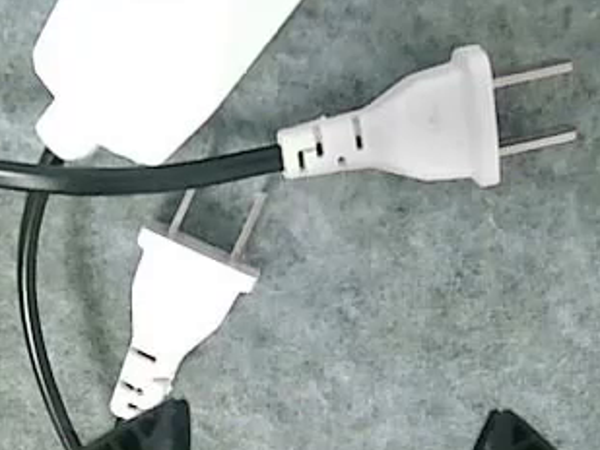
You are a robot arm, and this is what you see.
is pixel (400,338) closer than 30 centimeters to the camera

yes

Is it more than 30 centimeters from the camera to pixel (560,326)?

no

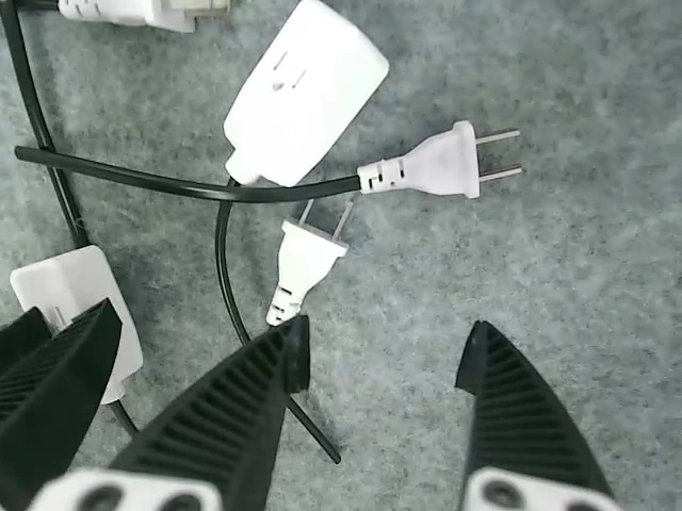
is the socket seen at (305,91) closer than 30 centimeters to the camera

yes

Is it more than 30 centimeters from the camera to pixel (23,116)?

no

